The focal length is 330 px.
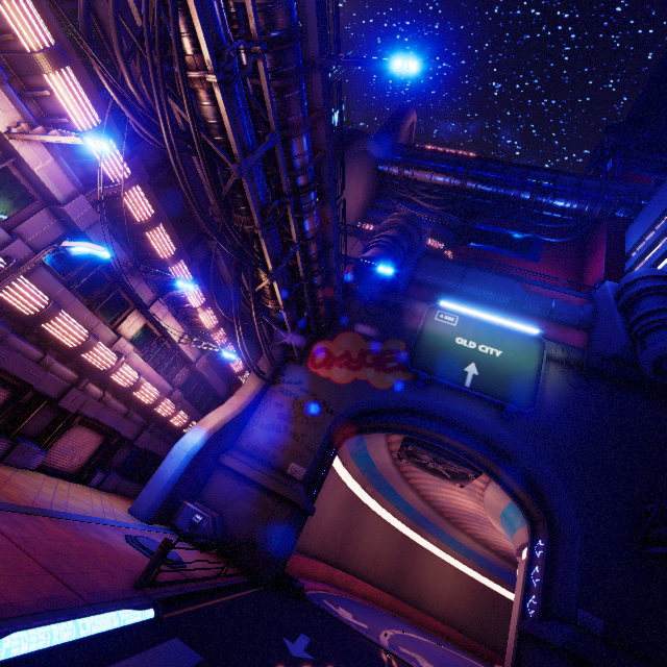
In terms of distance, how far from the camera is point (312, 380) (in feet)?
69.8

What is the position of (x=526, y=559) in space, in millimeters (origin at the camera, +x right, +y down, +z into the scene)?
(11259, 13140, 19422)

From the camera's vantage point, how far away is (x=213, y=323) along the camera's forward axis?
18.0m

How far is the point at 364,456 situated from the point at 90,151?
2767cm

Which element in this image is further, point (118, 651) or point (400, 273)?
point (400, 273)

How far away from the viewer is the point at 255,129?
44.6 feet

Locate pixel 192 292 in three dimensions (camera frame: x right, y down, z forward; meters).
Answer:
(-6.68, -1.95, 15.78)

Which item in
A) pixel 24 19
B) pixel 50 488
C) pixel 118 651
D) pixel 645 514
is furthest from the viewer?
pixel 645 514

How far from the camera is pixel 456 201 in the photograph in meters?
46.3

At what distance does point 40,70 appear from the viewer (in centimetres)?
848

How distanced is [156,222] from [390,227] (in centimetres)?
1663

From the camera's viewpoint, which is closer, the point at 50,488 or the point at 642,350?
the point at 50,488

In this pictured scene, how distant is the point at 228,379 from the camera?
22.9 meters

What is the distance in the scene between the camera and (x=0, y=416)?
35.9ft

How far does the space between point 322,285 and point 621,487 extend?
18663 millimetres

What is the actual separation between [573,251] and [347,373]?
119 feet

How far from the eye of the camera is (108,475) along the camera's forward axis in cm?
1539

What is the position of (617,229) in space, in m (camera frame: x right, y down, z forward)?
(30.12, -11.00, 35.38)

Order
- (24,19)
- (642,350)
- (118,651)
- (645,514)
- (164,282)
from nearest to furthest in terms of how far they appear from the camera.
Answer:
(118,651) < (24,19) < (164,282) < (645,514) < (642,350)

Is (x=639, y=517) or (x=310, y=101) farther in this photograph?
(x=639, y=517)

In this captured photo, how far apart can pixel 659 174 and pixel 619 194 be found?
9917 mm

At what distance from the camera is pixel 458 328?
868 inches

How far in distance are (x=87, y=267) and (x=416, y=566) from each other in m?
46.8
